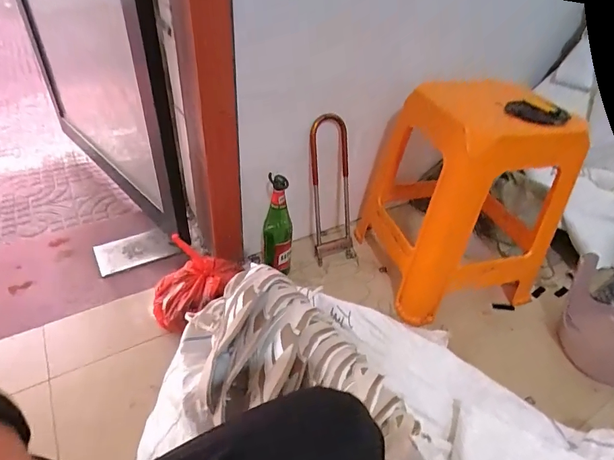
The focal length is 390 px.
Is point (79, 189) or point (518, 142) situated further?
point (79, 189)

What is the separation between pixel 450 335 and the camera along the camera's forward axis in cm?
89.4

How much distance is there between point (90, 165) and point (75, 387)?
2.390 ft

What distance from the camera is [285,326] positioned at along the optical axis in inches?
23.94

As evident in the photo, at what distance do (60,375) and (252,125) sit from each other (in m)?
0.679

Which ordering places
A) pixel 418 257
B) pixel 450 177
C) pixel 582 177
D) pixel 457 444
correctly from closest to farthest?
pixel 457 444 → pixel 450 177 → pixel 418 257 → pixel 582 177

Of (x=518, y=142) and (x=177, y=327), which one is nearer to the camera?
(x=518, y=142)

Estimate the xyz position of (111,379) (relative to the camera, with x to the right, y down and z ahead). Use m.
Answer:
(-0.381, 0.292, 0.759)

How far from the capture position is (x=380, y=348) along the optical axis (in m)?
0.722

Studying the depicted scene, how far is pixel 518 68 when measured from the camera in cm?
127.8

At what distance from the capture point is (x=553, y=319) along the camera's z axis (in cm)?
98.8

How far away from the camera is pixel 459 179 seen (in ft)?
2.498

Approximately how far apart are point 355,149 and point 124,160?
0.873 m

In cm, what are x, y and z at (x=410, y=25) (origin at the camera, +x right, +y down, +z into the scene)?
(23.5, -46.7, 88.7)

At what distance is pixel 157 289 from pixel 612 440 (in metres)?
0.910

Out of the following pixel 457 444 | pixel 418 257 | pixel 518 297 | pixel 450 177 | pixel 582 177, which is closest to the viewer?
pixel 457 444

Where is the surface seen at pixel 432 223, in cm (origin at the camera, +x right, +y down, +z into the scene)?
(26.6, -1.4, 82.5)

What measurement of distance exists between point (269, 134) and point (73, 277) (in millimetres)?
610

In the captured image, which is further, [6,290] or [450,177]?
[6,290]

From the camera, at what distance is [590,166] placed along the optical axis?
3.595 feet

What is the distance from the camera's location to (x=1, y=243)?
993 mm

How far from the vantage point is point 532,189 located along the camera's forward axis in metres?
1.078

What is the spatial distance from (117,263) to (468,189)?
833 mm
